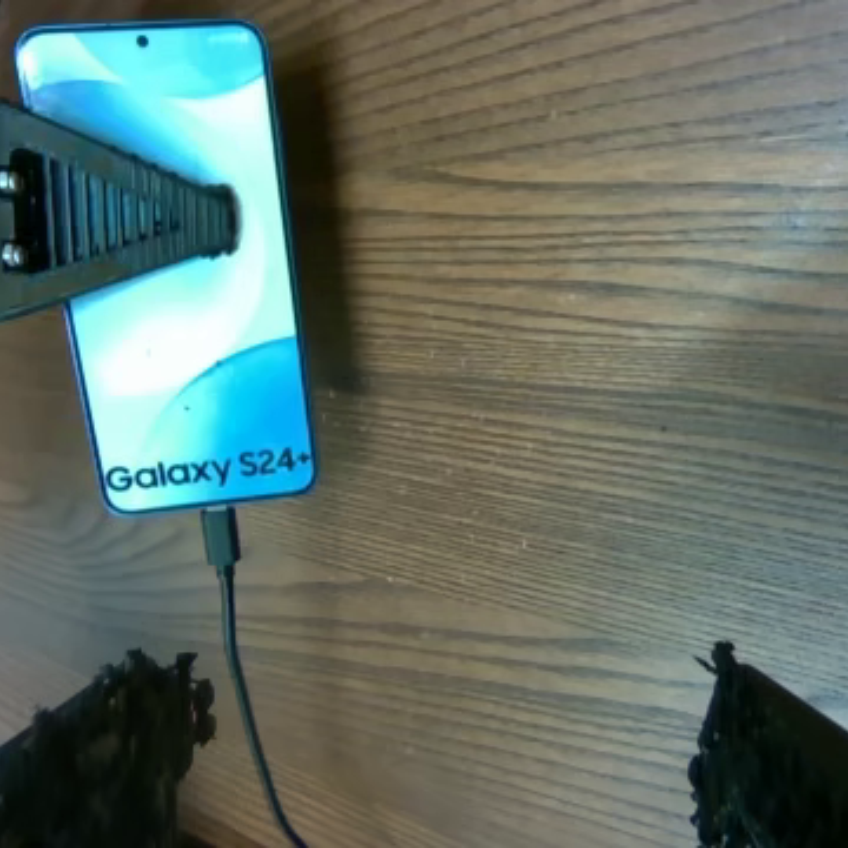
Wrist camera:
[request] What's the approach distance from the fingertips to the phone @ (x=187, y=342) in m?
[reply] 0.171 metres.
[request] is it lined up with the phone @ (x=187, y=342) within 0.04 metres or not
[reply] No.
